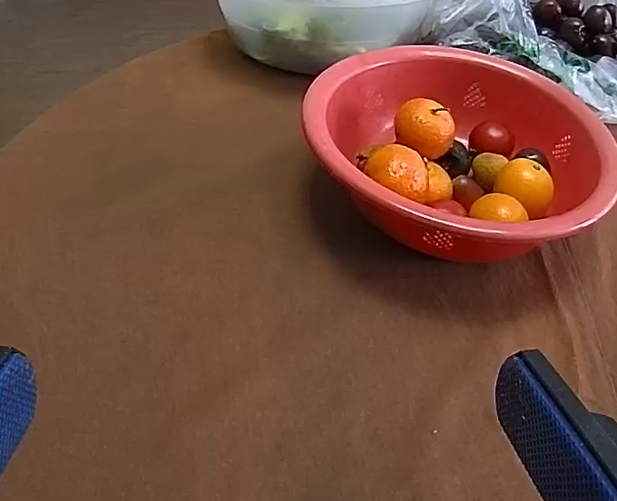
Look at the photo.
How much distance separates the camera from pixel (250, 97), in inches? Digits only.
16.8
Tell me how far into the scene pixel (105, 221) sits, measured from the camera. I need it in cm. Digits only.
32.2
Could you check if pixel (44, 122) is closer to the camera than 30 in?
Yep
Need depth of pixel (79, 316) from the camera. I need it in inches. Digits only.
10.7
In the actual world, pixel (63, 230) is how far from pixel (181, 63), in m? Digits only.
0.219
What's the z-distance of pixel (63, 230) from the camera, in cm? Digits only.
31.5
